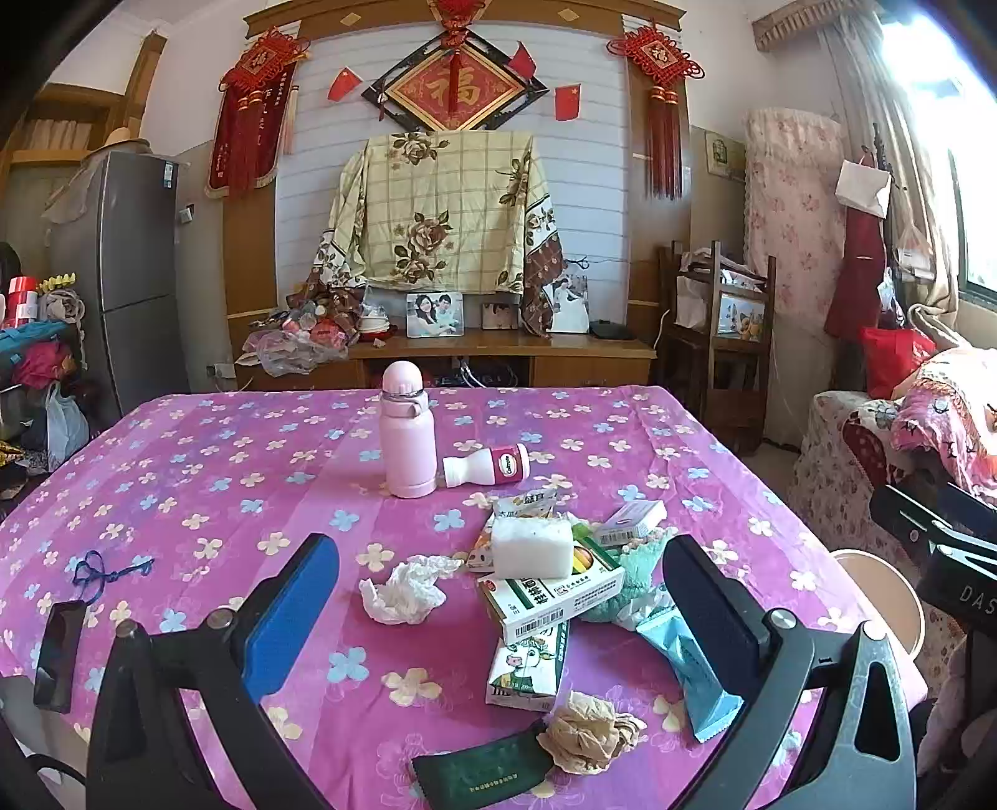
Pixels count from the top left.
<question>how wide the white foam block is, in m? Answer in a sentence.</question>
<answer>To grasp the white foam block, the gripper must open about 0.059 metres.</answer>
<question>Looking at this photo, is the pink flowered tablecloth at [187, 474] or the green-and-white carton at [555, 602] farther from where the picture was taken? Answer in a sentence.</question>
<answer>Of the pink flowered tablecloth and the green-and-white carton at [555, 602], the one sitting further away is the pink flowered tablecloth.</answer>
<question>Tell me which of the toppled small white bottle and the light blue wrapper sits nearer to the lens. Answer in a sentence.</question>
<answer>Comparing the toppled small white bottle with the light blue wrapper, the nearer to the camera is the light blue wrapper.</answer>
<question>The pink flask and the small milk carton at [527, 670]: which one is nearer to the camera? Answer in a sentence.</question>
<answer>Of the pink flask and the small milk carton at [527, 670], nearest the camera position is the small milk carton.</answer>
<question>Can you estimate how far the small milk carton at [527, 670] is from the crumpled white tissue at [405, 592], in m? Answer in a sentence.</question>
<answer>Between the crumpled white tissue and the small milk carton at [527, 670], the distance is 0.125 metres.</answer>
